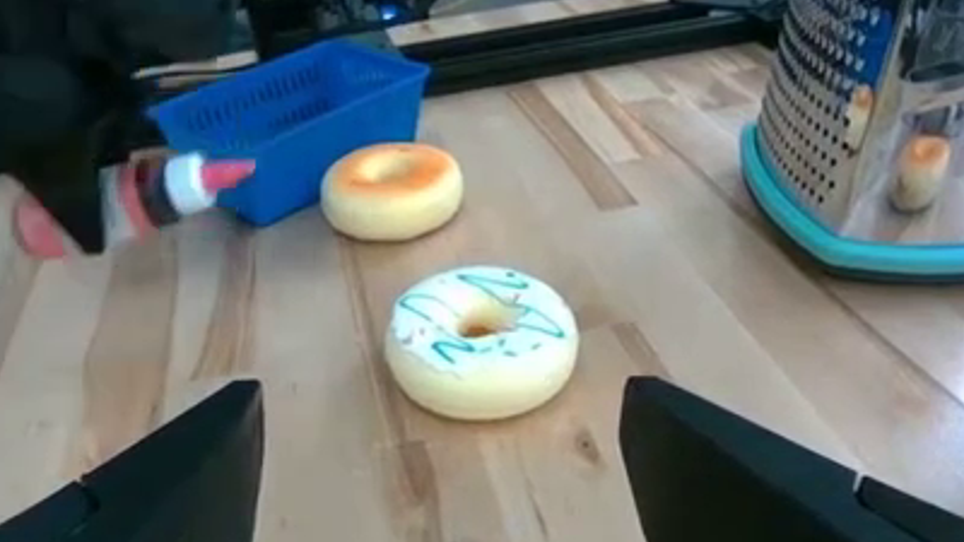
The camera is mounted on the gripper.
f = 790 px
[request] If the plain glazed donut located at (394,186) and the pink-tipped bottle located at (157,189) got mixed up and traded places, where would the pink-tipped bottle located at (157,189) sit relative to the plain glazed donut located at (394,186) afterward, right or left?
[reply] right
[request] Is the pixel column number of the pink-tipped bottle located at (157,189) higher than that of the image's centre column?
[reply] no
